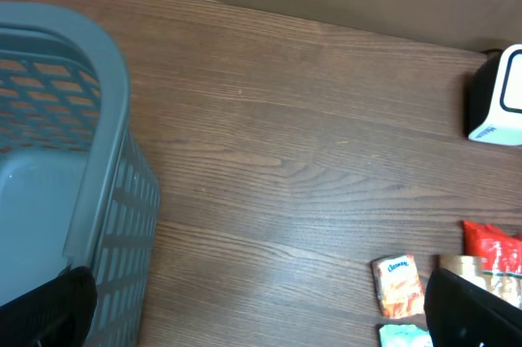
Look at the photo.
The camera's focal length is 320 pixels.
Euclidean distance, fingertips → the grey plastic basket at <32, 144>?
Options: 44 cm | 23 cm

44 cm

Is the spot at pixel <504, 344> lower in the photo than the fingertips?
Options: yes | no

yes

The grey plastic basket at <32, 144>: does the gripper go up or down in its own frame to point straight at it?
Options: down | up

down

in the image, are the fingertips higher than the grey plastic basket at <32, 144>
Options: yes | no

no

